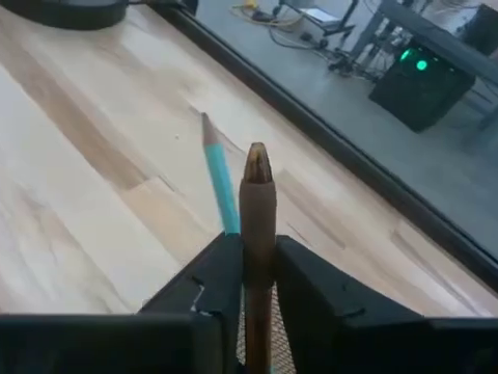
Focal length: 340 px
The gripper's vertical error to the brown pencil located at (255, 197), expressed in its own frame, is 2.1cm up.
